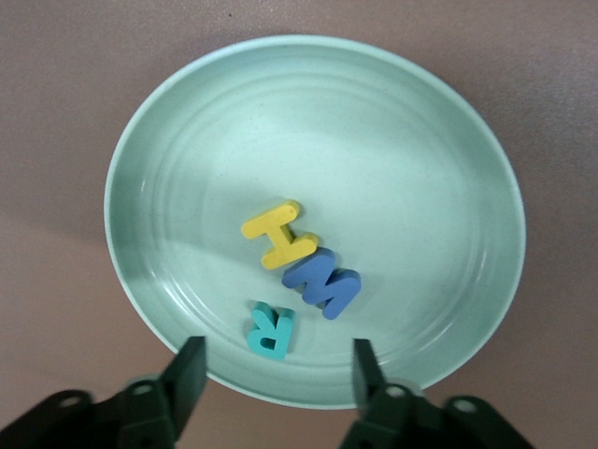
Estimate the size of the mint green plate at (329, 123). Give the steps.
Actual span: about 19.2 cm
Edges: (118, 273), (509, 167)
Span in pixels = sqrt((509 - 118)^2 + (273 - 167)^2) = 405 px
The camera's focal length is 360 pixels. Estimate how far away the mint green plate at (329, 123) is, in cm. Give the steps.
Depth = focal length * actual span / span in pixels = 360 * 19.2 / 405 = 17.1 cm
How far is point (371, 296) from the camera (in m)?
0.203
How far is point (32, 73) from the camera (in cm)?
17.9
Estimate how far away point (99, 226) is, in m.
0.216
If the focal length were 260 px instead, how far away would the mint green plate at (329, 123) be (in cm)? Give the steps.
Depth = focal length * actual span / span in pixels = 260 * 19.2 / 405 = 12.3 cm
